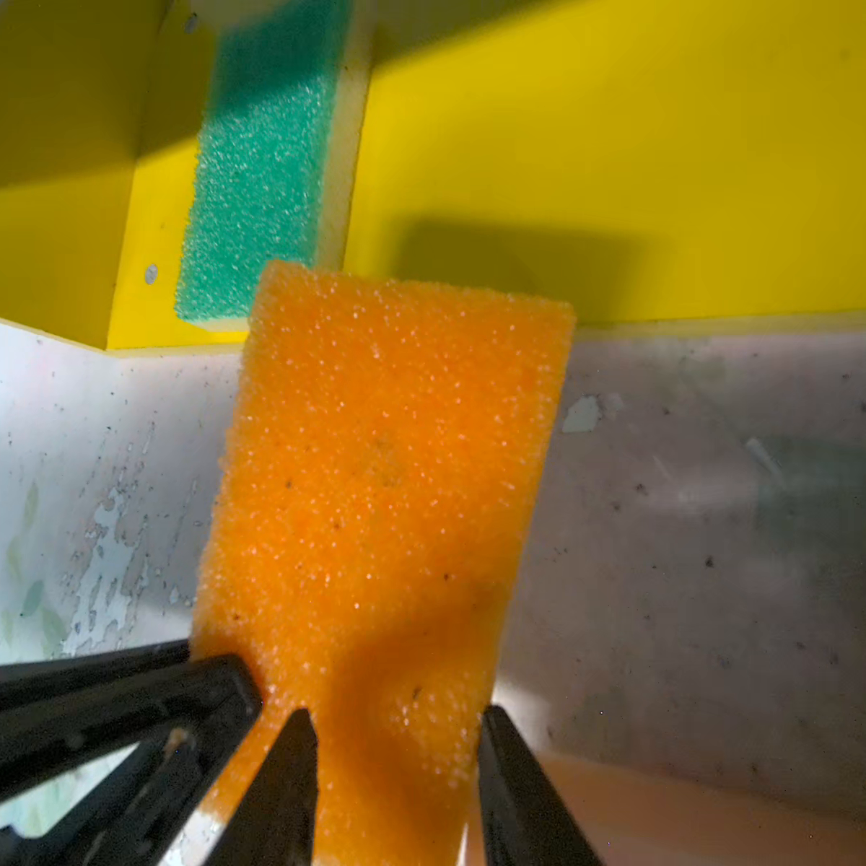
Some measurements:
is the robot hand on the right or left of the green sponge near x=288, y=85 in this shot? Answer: right
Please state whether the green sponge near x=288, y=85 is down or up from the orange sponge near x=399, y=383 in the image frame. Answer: up
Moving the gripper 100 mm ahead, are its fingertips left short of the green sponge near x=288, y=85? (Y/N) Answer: Y
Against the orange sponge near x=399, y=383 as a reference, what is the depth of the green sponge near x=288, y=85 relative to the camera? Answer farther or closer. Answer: farther
